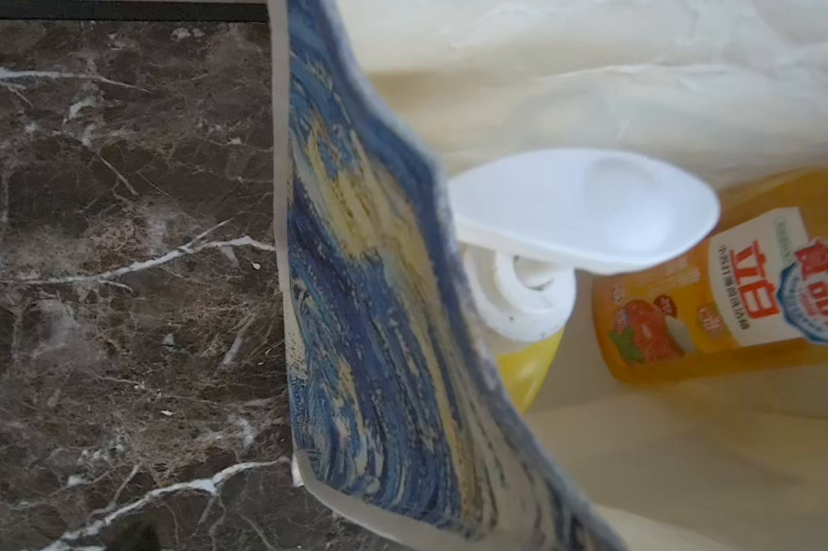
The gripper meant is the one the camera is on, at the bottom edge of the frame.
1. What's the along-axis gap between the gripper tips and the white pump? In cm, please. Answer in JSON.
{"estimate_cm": 2.0}
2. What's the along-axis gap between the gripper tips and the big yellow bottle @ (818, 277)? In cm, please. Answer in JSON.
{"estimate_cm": 14.5}
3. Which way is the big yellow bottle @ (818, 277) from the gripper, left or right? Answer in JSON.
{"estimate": "right"}
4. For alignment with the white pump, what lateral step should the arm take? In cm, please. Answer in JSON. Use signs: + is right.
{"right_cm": 3.6}
